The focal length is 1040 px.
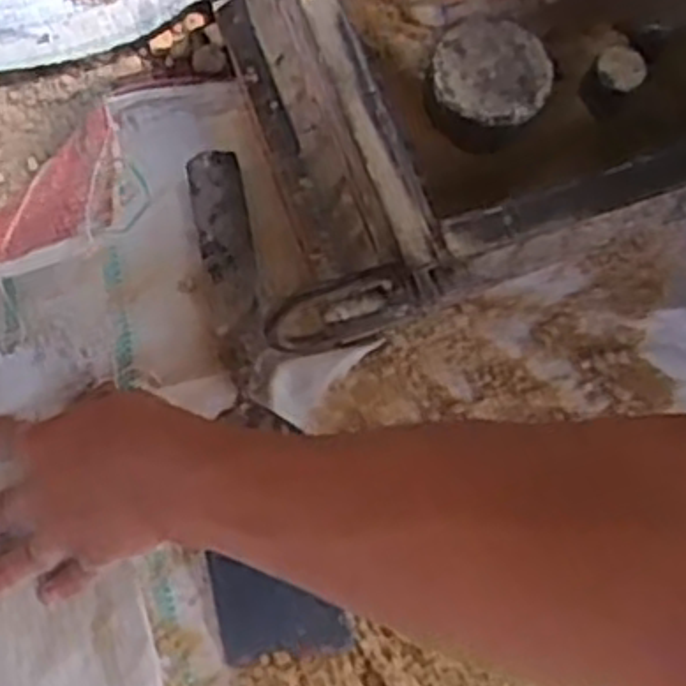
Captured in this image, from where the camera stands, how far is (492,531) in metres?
0.295

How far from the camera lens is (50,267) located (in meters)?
0.524

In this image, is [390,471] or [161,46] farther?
[161,46]

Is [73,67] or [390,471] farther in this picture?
[73,67]

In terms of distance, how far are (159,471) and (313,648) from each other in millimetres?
166

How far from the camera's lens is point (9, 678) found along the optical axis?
1.736ft

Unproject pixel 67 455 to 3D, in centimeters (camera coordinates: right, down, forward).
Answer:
(-12.6, 5.2, 47.8)

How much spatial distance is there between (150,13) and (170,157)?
0.089 metres

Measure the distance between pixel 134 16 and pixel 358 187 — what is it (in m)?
0.170

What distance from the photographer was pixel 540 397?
597mm

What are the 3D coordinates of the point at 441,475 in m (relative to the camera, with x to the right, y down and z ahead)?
(0.029, 0.039, 0.325)

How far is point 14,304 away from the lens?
0.542 m

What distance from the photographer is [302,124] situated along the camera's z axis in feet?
1.941

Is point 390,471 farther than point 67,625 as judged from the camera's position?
No

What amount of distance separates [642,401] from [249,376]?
22.2 centimetres

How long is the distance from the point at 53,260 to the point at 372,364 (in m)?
0.186

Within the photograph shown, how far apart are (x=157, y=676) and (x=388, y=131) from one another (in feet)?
0.974

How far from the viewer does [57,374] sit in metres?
0.555

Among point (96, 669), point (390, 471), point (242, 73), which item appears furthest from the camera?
point (242, 73)

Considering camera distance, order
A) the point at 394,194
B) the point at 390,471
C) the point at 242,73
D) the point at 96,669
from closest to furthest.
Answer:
1. the point at 390,471
2. the point at 394,194
3. the point at 96,669
4. the point at 242,73

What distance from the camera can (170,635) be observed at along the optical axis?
0.554 meters

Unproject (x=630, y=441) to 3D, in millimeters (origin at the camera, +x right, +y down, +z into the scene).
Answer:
(78, 26, 301)

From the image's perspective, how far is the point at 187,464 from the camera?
406 millimetres
